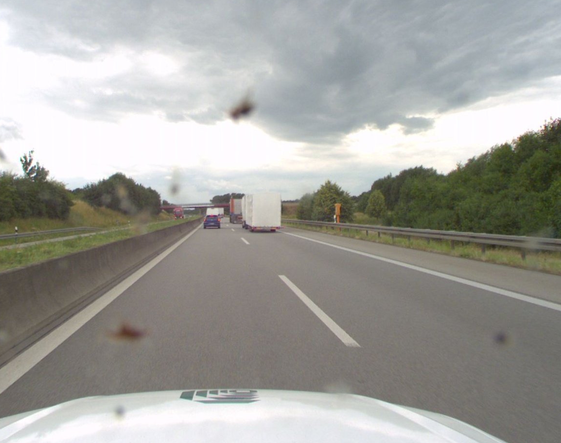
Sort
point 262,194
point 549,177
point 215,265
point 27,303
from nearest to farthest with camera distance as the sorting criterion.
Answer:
point 27,303 < point 215,265 < point 262,194 < point 549,177

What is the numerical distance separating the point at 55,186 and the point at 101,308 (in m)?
60.8

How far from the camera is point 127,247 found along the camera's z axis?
13277mm

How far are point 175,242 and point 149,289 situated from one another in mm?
15262

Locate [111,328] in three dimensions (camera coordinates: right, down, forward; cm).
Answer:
(-230, 142, 609)

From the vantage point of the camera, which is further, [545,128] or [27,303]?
[545,128]

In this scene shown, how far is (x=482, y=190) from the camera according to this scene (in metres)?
55.2

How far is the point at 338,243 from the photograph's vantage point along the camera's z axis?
76.9 ft

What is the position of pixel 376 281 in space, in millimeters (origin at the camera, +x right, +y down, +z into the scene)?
(1976, 1265, 10668)

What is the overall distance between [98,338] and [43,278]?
69.4 inches

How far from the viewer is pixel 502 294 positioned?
912cm

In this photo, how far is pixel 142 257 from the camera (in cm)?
1490

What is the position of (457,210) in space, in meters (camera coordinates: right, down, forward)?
(16.72, -1.13, 49.18)

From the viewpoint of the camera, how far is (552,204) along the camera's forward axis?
3950 centimetres

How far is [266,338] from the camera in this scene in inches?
227

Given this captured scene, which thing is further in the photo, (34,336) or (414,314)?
(414,314)

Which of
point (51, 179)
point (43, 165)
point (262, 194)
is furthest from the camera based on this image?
point (51, 179)

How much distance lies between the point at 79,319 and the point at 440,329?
4935 mm

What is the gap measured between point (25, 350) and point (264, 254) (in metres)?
13.1

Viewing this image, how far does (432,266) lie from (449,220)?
1543 inches

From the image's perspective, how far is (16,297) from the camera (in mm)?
5690

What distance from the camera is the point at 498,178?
55.3 metres

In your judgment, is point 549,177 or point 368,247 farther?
point 549,177
